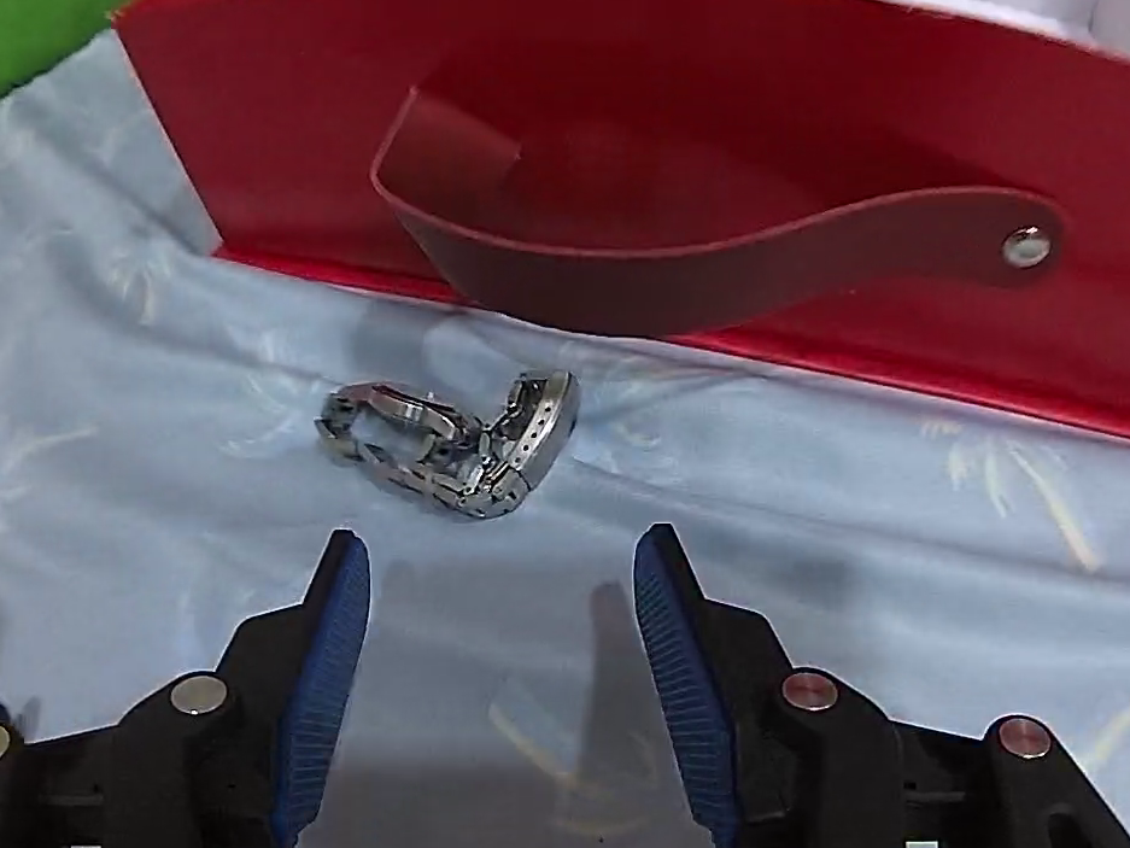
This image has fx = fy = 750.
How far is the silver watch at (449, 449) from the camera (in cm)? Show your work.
Physical size ~ 5.1 cm
Endpoints: (343, 456), (566, 442)
Size in pixels = sqrt((566 - 343)**2 + (456 - 442)**2) = 223 px
Depth = focal length * physical size / size in pixels = 750 * 5.1 / 223 = 17.2 cm
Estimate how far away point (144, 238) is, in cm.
25.2
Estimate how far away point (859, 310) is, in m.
0.151
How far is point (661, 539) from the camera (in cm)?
11.3
